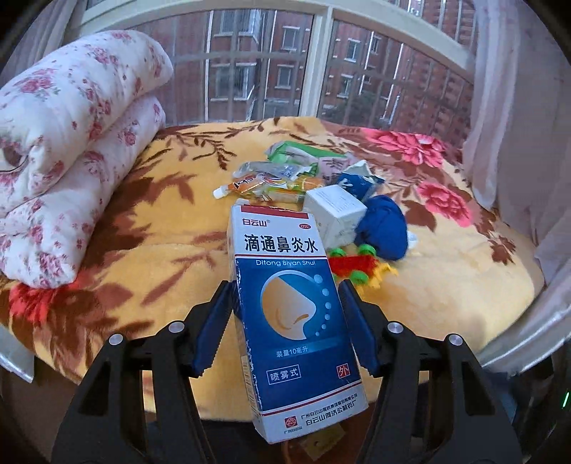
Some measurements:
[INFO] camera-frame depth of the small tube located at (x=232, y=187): 320 mm
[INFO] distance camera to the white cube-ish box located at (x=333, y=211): 256 mm
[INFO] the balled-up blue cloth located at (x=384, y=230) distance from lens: 261 mm
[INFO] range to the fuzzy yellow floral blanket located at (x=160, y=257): 233 mm
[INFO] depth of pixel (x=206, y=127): 536 mm
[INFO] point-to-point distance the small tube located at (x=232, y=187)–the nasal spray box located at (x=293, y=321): 267 mm
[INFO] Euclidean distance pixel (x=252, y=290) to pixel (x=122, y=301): 187 mm
